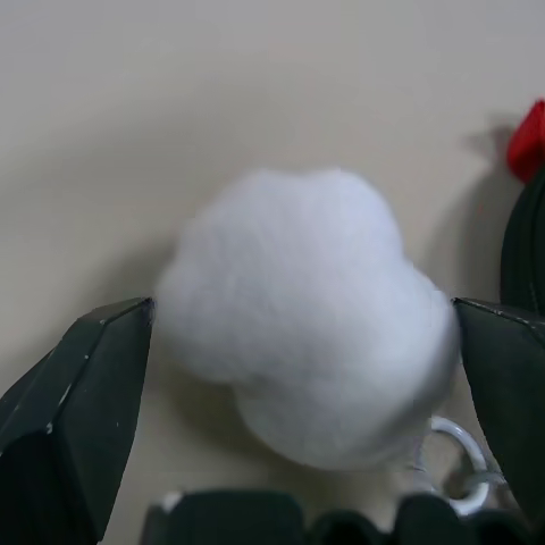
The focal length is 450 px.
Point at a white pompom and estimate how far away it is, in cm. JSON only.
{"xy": [308, 324], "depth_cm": 7.9}
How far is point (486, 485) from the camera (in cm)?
10.4
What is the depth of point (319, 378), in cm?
8.1
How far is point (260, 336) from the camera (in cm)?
8.1
